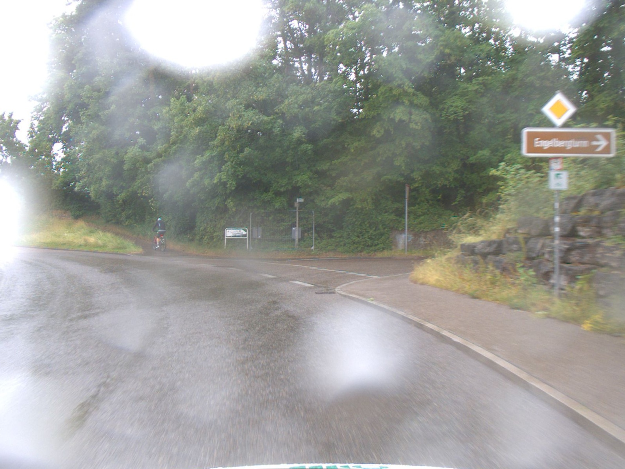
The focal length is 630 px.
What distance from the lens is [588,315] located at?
9.76 meters

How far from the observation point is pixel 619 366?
6.65 m

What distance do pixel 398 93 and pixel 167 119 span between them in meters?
16.1

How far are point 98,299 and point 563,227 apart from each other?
9339mm

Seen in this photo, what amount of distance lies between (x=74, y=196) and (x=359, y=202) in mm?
32666

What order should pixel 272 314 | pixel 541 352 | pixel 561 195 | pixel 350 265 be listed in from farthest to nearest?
pixel 350 265 → pixel 561 195 → pixel 272 314 → pixel 541 352

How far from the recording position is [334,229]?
31469 mm

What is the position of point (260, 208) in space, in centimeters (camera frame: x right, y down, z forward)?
(-260, -123, 3133)

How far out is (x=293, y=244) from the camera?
101 ft

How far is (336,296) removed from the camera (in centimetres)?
1411

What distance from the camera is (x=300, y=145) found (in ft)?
111

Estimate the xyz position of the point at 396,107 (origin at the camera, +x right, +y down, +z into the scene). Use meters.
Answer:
(3.72, -5.34, 27.80)

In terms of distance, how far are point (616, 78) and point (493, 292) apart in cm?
1711

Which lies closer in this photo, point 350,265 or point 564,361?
point 564,361

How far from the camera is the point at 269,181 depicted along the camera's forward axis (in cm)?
3115

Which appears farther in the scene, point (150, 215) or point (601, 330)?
point (150, 215)

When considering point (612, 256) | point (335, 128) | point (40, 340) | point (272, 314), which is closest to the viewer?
point (40, 340)

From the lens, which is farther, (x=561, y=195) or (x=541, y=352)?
(x=561, y=195)

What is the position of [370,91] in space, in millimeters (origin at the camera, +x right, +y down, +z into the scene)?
(2861, -6683, 30997)

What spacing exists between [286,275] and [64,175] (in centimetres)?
3609

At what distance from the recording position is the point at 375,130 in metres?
27.7

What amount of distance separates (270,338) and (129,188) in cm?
3525

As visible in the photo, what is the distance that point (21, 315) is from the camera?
36.0 feet
